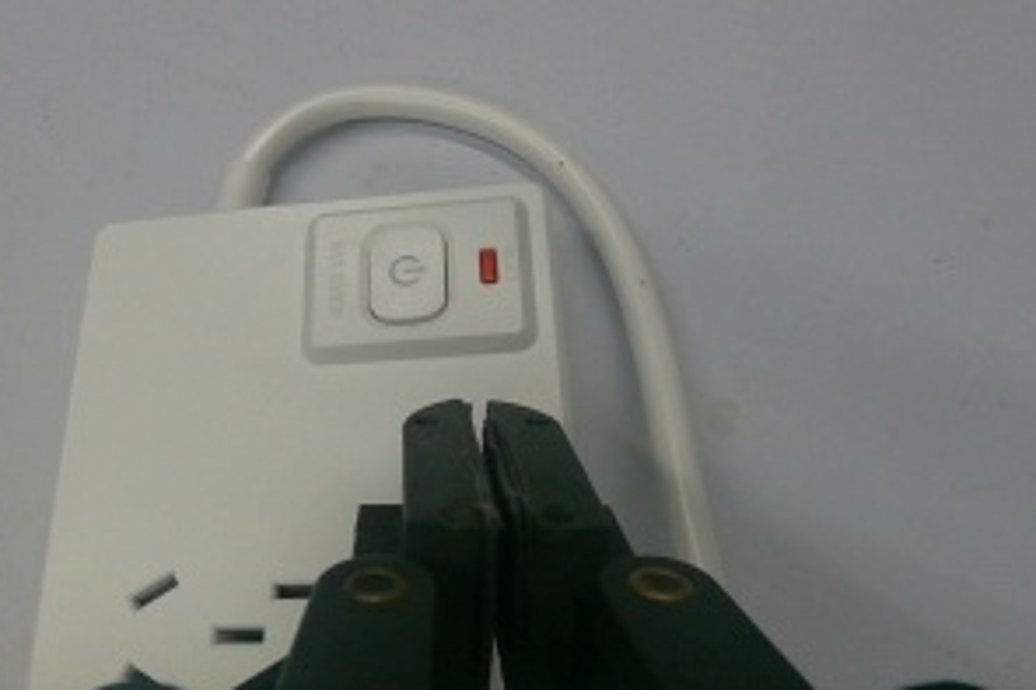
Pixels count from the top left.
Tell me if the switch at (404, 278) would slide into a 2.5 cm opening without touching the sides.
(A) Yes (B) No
(A)
